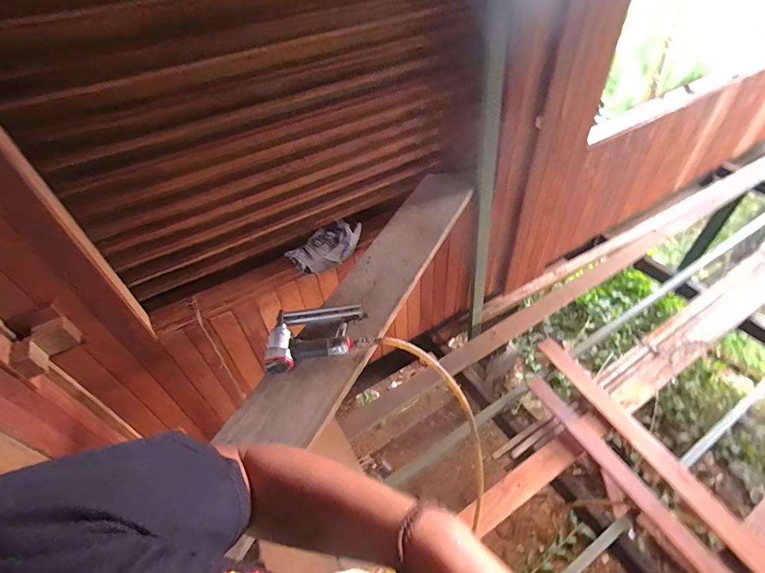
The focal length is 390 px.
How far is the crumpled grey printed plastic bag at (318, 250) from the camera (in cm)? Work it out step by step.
Edge pixels: (298, 269), (361, 224)
Real size: about 24.1 cm
Size in pixels = sqrt((361 - 298)^2 + (269 - 224)^2) = 77 px
Depth = focal length * real size / size in pixels = 390 * 24.1 / 77 = 122.1 cm
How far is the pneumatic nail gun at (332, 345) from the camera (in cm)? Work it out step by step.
Edge pixels: (265, 349), (367, 340)
Real size: about 24.6 cm
Size in pixels = sqrt((367 - 265)^2 + (349 - 340)^2) = 102 px
Depth = focal length * real size / size in pixels = 390 * 24.6 / 102 = 94.1 cm
